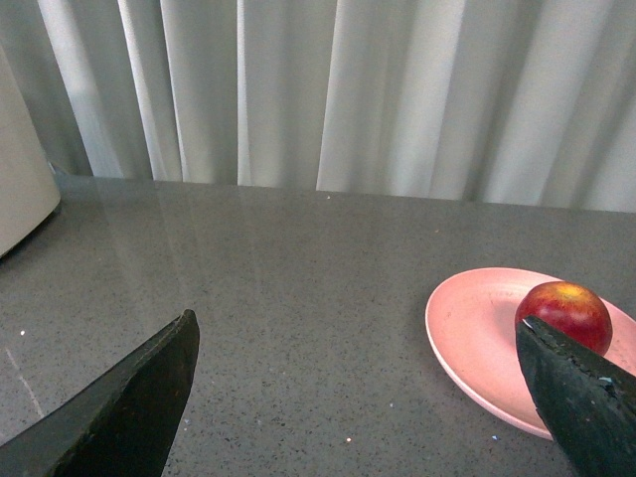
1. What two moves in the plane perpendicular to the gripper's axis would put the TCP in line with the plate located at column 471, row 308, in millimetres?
Right by 170 mm; down by 224 mm
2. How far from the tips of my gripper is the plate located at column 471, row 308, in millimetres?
Approximately 398 mm
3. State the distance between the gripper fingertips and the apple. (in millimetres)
Approximately 338 mm
